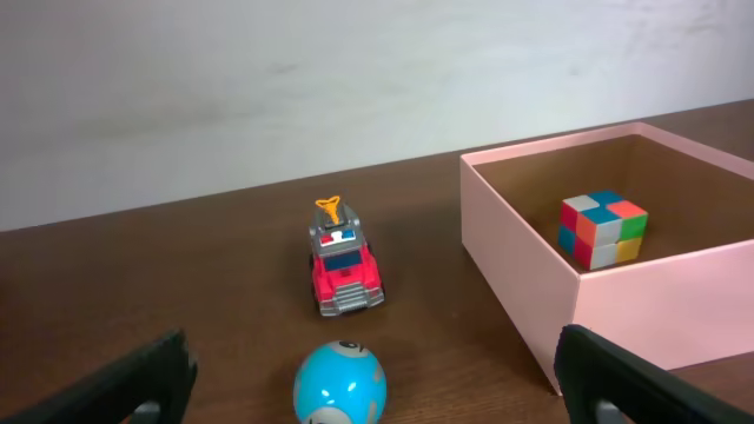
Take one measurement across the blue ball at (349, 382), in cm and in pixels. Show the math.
True span ≈ 5.7 cm
Opposite edges: (295, 382), (385, 382)
Span in pixels = 385 - 295 = 90 px
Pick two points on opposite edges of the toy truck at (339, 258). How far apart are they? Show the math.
True span ≈ 10.7 cm
Opposite edges: (325, 201), (353, 310)
Span in pixels = √((353 - 325)² + (310 - 201)²) = 113 px
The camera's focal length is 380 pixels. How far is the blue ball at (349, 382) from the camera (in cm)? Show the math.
Depth = focal length × true span / span in pixels = 380 × 5.7 / 90 = 24.1 cm
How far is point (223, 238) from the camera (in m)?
0.497
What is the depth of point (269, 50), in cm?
53.6
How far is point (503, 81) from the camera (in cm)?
60.0
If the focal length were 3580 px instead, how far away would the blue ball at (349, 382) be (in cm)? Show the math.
Depth = focal length × true span / span in pixels = 3580 × 5.7 / 90 = 226.7 cm
